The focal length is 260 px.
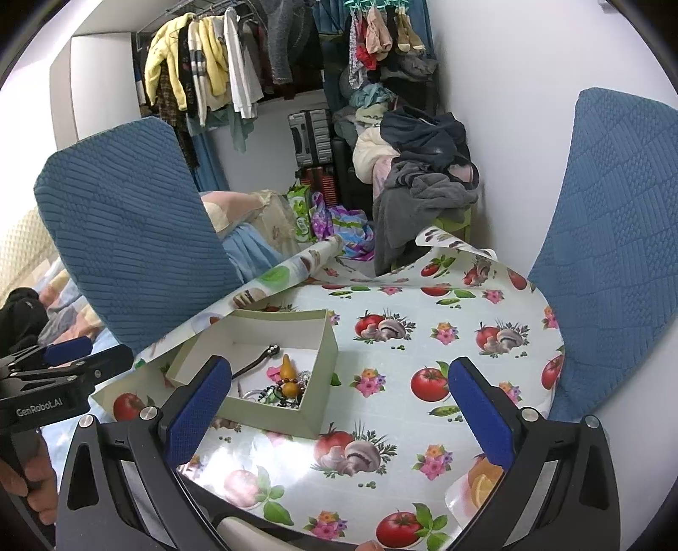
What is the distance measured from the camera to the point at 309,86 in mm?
1649

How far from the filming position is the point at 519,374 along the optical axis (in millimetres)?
355

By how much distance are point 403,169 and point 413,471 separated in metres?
0.948

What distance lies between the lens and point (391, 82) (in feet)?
3.938

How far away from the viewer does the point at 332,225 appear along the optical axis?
5.067 ft

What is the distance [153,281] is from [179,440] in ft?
1.431

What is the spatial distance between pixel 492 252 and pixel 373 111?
112.9cm

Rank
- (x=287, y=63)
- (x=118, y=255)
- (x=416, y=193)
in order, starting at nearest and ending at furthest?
(x=118, y=255), (x=416, y=193), (x=287, y=63)

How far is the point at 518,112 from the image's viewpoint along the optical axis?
50.8 cm

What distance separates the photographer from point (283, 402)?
15.61 inches

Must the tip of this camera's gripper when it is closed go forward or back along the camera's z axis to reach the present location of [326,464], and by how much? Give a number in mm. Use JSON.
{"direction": "forward", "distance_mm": 183}

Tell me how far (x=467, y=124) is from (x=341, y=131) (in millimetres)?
806

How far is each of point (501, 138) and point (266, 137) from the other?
78.90 inches

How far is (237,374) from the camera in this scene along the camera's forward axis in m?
0.445

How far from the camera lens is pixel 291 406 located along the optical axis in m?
0.388

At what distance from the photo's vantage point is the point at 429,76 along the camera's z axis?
115.6 centimetres

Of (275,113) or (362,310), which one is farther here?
(275,113)

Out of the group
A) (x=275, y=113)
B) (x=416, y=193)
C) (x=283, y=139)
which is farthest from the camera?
(x=283, y=139)

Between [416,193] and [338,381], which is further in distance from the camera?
[416,193]

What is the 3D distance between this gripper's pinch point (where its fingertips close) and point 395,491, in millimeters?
300

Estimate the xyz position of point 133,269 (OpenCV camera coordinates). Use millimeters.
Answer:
(-346, -25, 350)

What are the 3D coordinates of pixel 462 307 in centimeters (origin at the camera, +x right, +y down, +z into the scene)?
(26.8, 5.0, 50.4)

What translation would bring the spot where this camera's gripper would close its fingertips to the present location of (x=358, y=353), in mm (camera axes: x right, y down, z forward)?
(39, 89, 330)

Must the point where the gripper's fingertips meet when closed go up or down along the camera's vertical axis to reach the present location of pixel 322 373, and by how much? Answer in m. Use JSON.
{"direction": "down", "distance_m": 0.093}

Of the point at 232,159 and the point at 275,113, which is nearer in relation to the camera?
the point at 275,113

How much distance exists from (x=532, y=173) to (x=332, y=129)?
1.332 meters

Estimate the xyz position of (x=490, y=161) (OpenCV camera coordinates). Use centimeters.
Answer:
(59.7, -47.1, 80.1)
